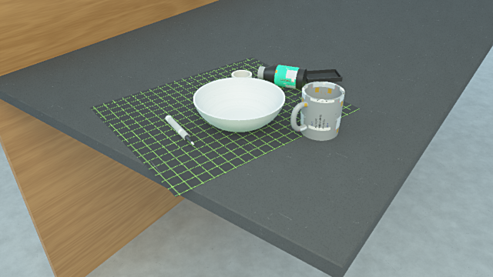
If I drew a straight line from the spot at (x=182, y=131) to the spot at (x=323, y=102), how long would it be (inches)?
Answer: 10.4 in.
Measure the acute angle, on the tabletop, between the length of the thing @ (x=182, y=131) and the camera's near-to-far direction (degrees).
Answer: 33°.
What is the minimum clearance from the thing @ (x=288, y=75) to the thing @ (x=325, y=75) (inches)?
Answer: 0.3 in.
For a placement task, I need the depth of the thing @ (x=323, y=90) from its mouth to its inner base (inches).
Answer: 3.2 in.
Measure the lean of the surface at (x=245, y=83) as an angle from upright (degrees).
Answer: 22°.
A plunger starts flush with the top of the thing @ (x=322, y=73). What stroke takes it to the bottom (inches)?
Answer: 0.3 in.
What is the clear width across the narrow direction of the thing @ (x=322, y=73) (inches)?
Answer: 1.7 in.
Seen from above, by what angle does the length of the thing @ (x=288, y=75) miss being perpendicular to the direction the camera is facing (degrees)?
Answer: 20°.
